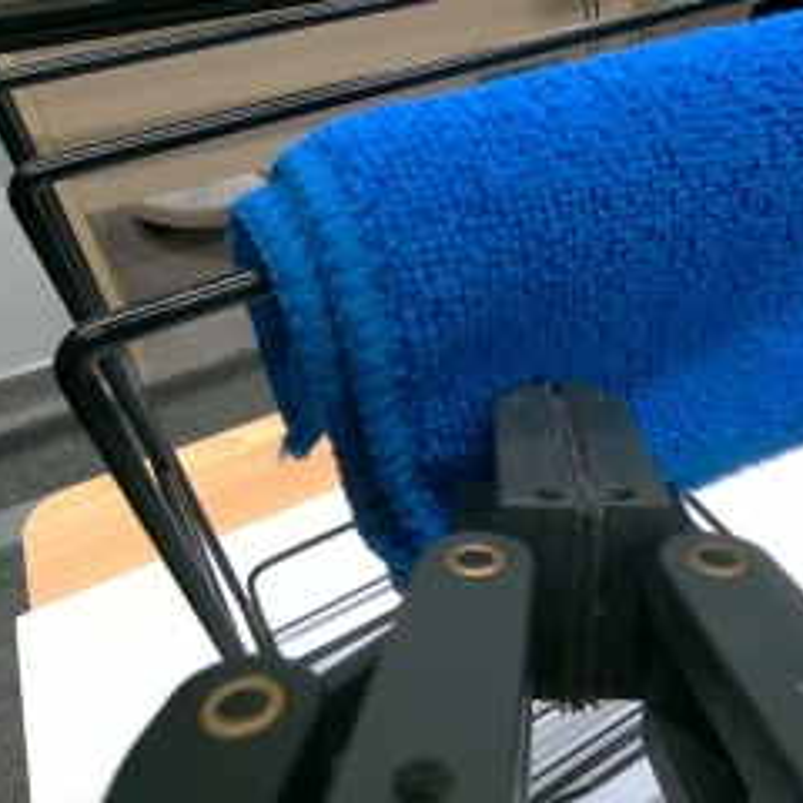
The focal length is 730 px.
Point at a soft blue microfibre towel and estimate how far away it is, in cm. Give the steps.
Position in the image: (741, 225)
Endpoints: (611, 54), (749, 463)
Apparent size = √((749 − 611)² + (463 − 54)²) = 432 px
True size ≈ 7.5 cm
Depth = focal length × true size / apparent size = 730 × 7.5 / 432 = 12.7 cm
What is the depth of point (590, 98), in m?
0.119
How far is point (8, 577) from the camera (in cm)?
107.6
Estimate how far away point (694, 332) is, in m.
0.117
